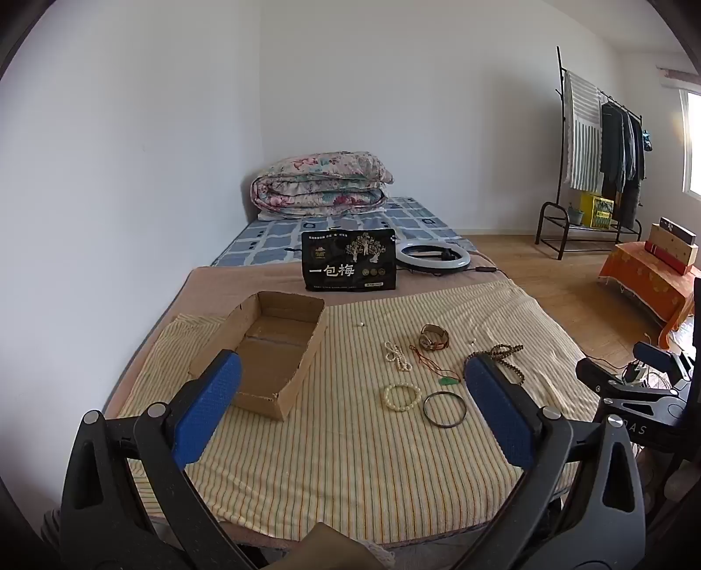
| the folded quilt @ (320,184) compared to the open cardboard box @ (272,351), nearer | The open cardboard box |
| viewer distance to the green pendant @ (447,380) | 0.414m |
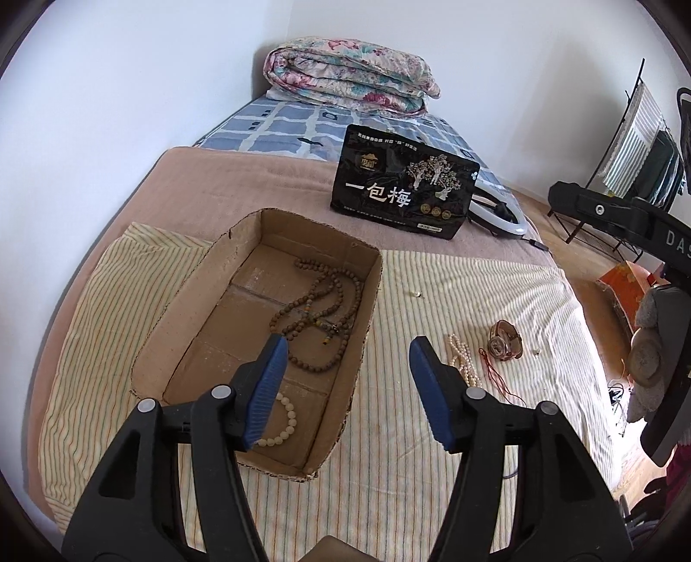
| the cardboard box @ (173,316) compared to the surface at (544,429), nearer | The surface at (544,429) |
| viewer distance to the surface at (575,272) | 1.209m |
